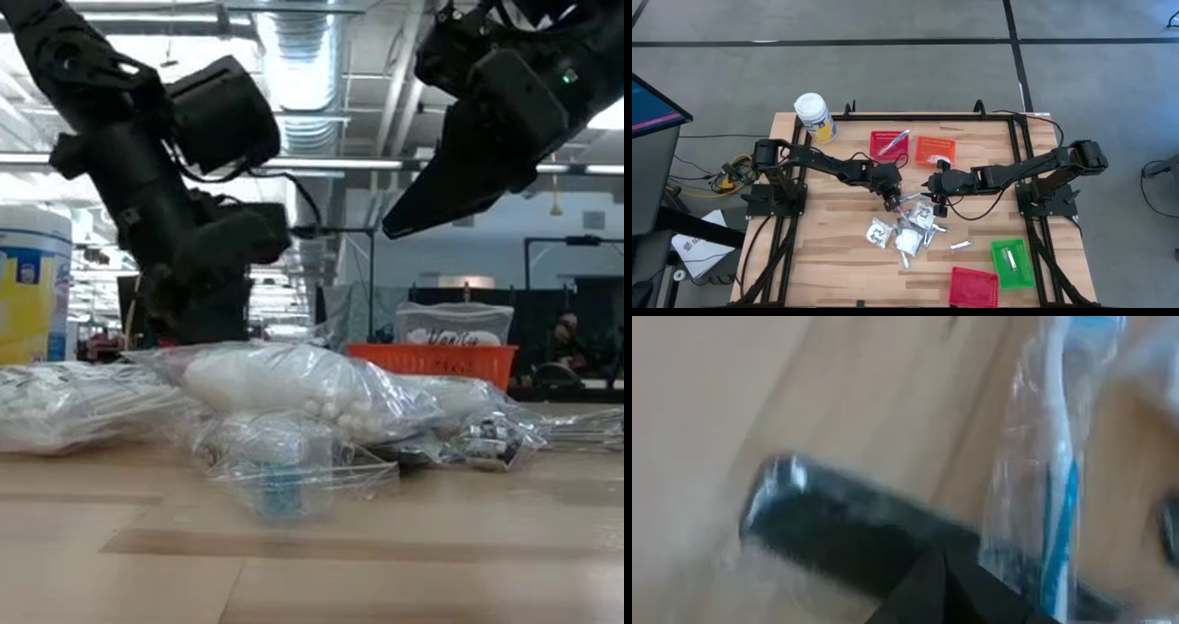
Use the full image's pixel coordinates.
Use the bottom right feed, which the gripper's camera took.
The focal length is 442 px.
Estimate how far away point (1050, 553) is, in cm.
11.8
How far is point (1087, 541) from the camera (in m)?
0.136
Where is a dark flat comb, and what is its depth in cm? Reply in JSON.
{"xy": [838, 524], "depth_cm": 12.1}
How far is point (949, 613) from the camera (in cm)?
8.7
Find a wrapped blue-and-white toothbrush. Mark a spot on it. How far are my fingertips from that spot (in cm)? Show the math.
Where the fingertips would meet: pixel (949, 570), depth ≈ 11.0 cm
Wrapped blue-and-white toothbrush: pixel (1069, 449), depth ≈ 12.7 cm
Ahead = object depth - fingertip depth = 12.7 - 11.0 = 1.7 cm
Right of the fingertips ≈ 3.6 cm
Down from the fingertips ≈ -3.2 cm
Distance = √(ahead² + right² + down²) = √(1.7² + 3.6² + (-3.2)²) = 5.1 cm
